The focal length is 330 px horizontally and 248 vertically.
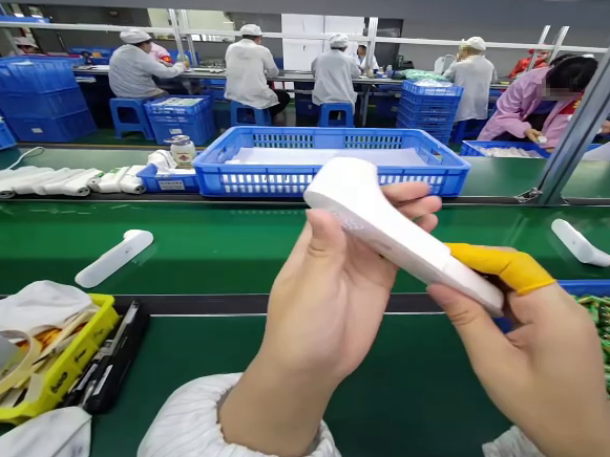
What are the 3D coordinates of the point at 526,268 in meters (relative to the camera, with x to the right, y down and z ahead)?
(0.108, 0.026, 0.154)

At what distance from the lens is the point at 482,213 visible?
2.470 feet

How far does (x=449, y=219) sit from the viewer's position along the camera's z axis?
2.450ft

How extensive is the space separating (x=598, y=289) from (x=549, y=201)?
0.409 metres

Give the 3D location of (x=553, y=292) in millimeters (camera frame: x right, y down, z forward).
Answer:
(114, 38, 145)

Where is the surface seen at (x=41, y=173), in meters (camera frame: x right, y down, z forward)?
(-0.613, -0.178, 0.830)

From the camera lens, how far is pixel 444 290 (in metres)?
0.175

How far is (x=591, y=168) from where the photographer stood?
1.241 metres

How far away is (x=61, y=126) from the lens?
3.354 m

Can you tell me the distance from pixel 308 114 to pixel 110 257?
4.444 metres

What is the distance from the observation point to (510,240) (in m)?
0.806

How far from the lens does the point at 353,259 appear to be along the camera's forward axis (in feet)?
0.600

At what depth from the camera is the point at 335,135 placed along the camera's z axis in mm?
994

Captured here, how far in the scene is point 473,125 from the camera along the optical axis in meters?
3.466

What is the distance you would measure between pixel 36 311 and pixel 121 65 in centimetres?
354.9
